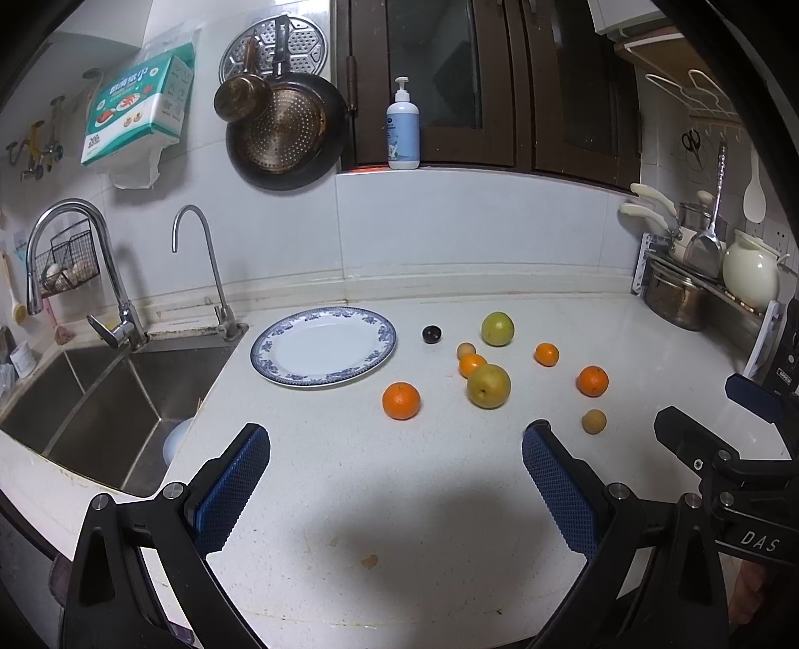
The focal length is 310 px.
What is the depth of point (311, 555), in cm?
19.3
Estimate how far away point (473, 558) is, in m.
0.188
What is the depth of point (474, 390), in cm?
32.2
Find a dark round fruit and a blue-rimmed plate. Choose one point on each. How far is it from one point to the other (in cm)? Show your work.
Dark round fruit: at (431, 334), depth ≈ 44.9 cm
Blue-rimmed plate: at (328, 345), depth ≈ 45.9 cm
Gap in the image plane ≈ 15.4 cm
Depth gap = 45.9 - 44.9 = 1.0 cm
Straight-line distance = sqrt(gap in the image plane^2 + depth gap^2) = sqrt(15.4^2 + 1.0^2) = 15.4 cm
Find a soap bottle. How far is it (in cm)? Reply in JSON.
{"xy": [400, 116], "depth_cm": 44.5}
